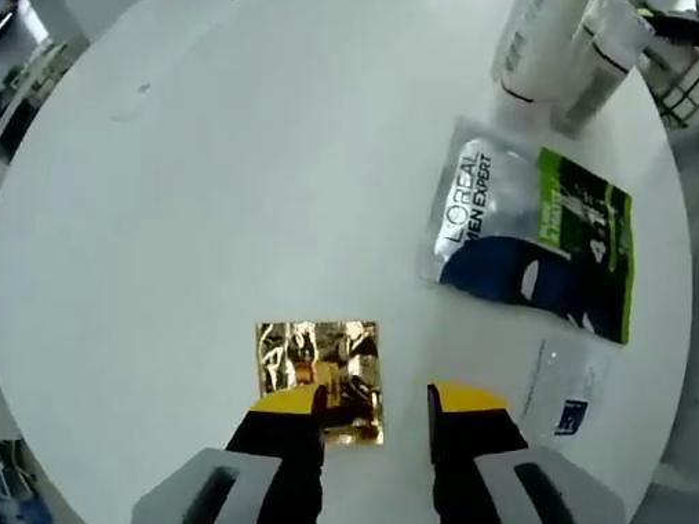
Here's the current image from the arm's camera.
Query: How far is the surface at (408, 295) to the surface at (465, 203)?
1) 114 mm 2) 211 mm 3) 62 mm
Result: 3) 62 mm
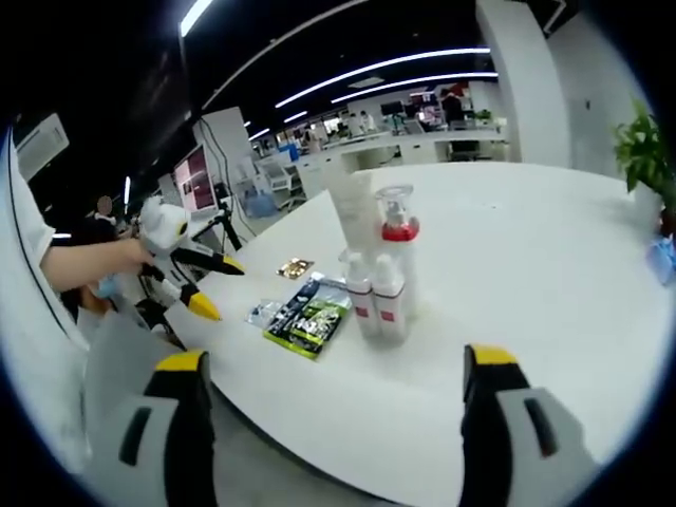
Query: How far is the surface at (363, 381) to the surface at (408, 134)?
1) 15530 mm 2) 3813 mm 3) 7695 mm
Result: 2) 3813 mm
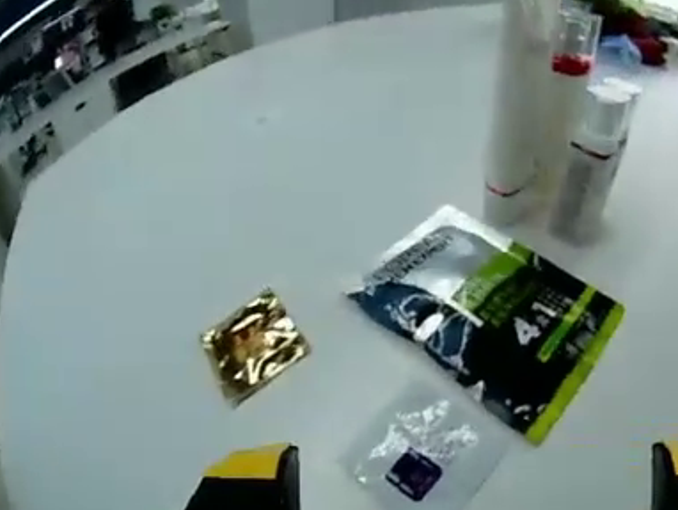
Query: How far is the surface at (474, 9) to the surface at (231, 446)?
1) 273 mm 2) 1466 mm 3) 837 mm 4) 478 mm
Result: 2) 1466 mm
